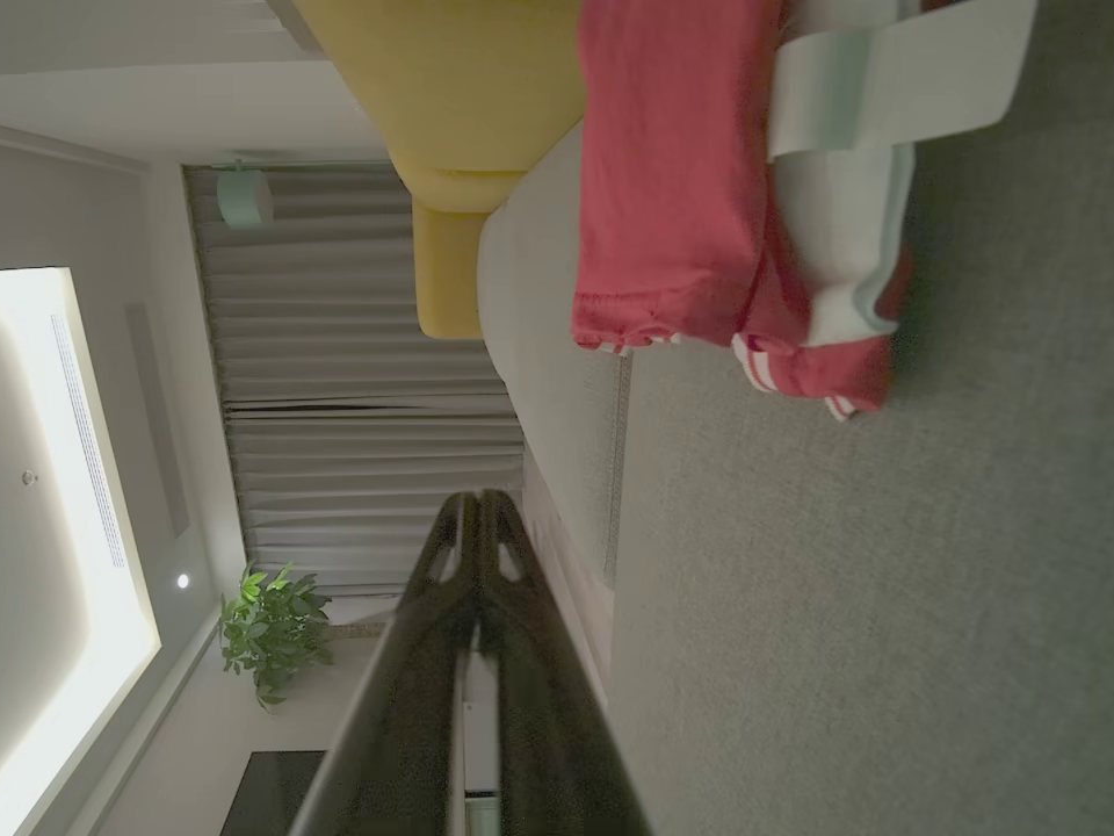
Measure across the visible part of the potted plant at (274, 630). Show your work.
Actual size ≈ 72.3 cm
Endpoints: (272, 580), (277, 702)
Size in pixels = sqrt((277 - 272)^2 + (702 - 580)^2) = 122 px
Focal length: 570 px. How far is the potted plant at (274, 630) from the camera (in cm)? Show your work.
Depth = focal length * actual size / size in pixels = 570 * 72.3 / 122 = 337.8 cm
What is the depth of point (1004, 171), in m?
0.12
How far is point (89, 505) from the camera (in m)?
2.73
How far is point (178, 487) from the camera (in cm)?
367.6
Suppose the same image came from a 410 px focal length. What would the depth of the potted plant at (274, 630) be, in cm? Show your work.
Depth = focal length * actual size / size in pixels = 410 * 72.3 / 122 = 243.0 cm
